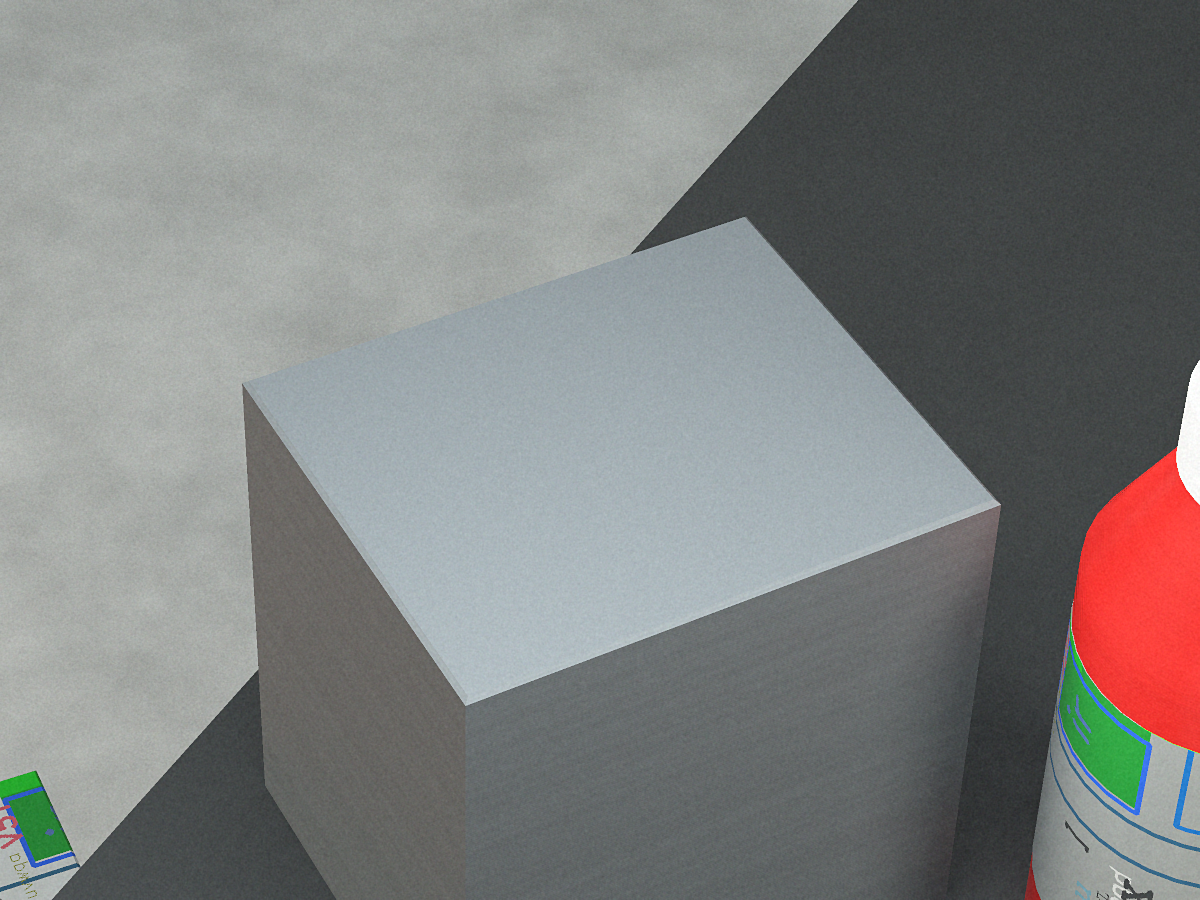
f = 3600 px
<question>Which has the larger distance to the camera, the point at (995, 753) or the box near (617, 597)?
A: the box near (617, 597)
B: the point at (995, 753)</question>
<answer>B</answer>
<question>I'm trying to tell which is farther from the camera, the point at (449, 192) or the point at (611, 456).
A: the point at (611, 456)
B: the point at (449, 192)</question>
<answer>B</answer>
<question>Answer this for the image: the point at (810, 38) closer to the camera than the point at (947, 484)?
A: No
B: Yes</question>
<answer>A</answer>
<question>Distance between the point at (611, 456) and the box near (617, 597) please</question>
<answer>1.2 in</answer>
